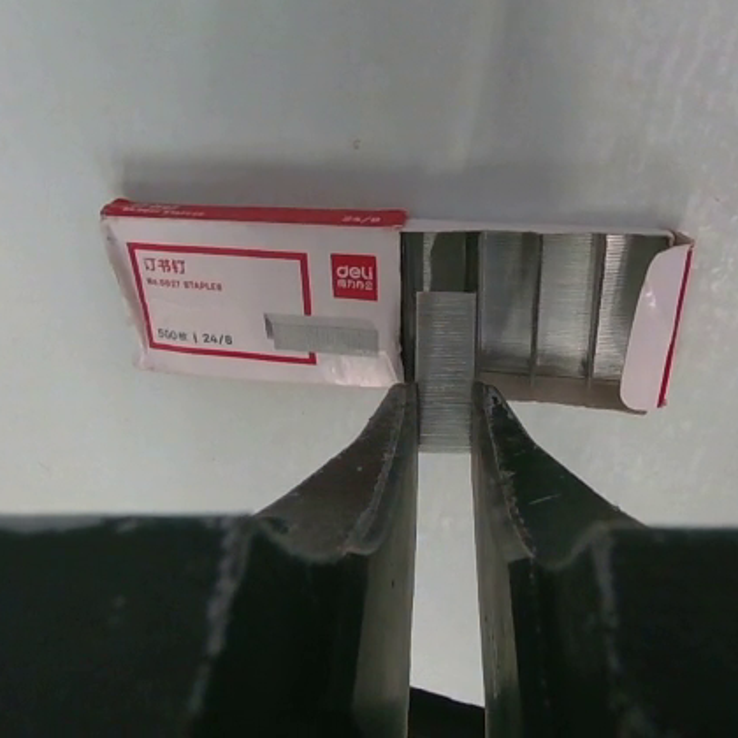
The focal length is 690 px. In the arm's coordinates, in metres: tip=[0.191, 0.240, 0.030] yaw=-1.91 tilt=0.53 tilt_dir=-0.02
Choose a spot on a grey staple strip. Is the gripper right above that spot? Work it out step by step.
Grey staple strip: pixel (447, 315)
Where the gripper would land: (448, 394)
Error right in the image: about 0.000 m
Error up in the image: about 0.018 m
Image right, in the arm's axes = (cos(yaw), sin(yaw)) = (cos(-1.91), sin(-1.91)) = (-0.333, -0.943)
Image up, in the arm's axes = (-sin(yaw), cos(yaw)) = (0.943, -0.333)
Move = error right * image right + error up * image up = 0.000 * (-0.333, -0.943) + 0.018 * (0.943, -0.333) = (0.017, -0.006) m
Target = tip + move = (0.191, 0.240) + (0.017, -0.006) = (0.208, 0.234) m
Length of the move = sqrt(0.017^2 + (-0.006)^2) = 0.018 m
Lined up (within 0.02 m)? 0.018 < 0.02, so yes
